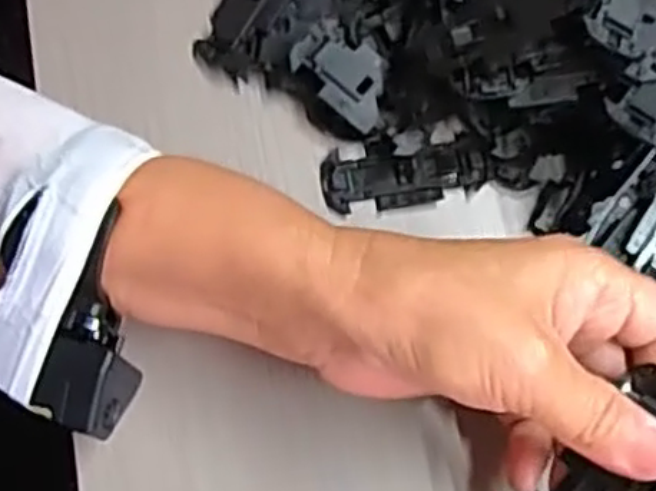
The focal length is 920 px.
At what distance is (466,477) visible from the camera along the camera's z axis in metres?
0.35

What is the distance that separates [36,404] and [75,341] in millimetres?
26

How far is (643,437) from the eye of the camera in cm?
29.3

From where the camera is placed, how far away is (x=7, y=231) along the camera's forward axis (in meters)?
0.30

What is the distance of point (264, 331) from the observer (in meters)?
0.32

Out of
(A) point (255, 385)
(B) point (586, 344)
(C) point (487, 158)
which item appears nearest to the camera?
(B) point (586, 344)

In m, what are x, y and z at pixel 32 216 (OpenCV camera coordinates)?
(-0.097, -0.009, 0.297)

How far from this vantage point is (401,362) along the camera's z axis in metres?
0.28

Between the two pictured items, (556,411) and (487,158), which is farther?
(487,158)

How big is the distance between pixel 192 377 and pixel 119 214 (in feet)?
0.24

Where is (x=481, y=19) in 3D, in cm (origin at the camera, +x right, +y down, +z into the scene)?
(5.7, -8.4, 35.3)

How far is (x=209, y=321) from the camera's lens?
323mm

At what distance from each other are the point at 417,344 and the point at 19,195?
0.14m

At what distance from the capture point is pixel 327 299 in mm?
288

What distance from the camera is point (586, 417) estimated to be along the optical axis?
11.28 inches

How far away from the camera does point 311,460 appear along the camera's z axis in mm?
345

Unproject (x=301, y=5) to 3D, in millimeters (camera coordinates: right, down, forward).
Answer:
(-12, -102, 395)

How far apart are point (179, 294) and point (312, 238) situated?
0.05 metres

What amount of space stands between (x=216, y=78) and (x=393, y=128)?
0.261 feet

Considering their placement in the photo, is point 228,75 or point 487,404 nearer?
point 487,404

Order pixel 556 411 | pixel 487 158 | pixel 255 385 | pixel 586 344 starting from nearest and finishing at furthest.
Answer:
pixel 556 411 → pixel 586 344 → pixel 255 385 → pixel 487 158

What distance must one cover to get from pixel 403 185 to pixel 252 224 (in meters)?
0.10
